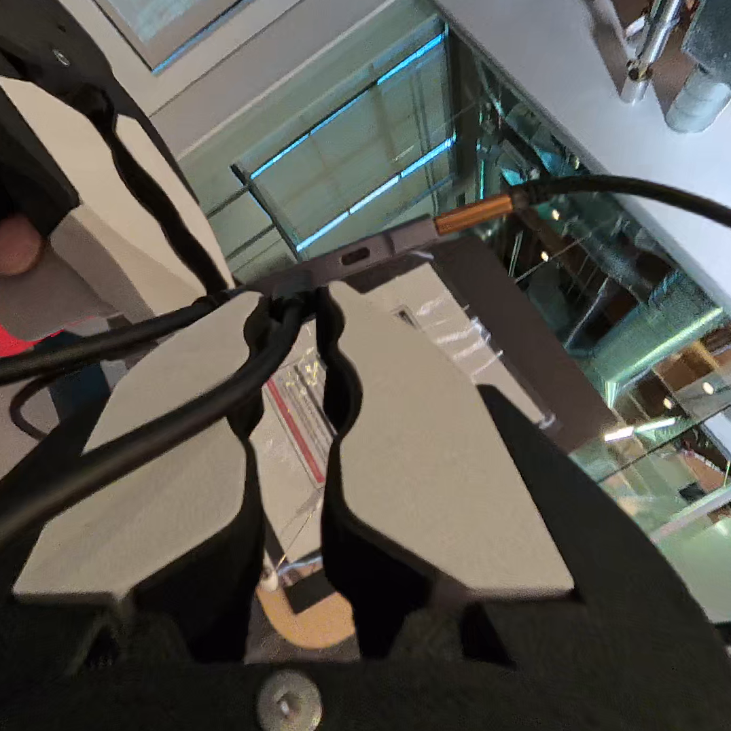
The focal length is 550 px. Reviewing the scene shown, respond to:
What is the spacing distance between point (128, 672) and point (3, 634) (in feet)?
0.056

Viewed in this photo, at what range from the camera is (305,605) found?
1.619 feet

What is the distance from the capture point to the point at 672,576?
2.86 inches

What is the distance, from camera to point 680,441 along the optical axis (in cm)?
458.6

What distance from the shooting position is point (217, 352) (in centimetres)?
10.1

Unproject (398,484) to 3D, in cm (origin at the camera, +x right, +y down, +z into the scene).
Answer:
(0.4, 1.6, 8.0)

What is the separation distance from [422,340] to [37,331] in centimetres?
11.8

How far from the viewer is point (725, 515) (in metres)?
4.444

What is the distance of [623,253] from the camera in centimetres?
440.3

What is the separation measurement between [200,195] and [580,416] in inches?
155.96

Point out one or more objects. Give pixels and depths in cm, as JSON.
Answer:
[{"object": "hub", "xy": [350, 258], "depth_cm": 15.6}]

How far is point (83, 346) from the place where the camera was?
0.351ft

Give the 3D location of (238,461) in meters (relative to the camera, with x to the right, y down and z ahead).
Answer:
(-0.020, 0.014, 0.080)

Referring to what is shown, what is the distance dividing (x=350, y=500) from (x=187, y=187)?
0.158 metres

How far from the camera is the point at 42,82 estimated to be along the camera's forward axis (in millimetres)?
144
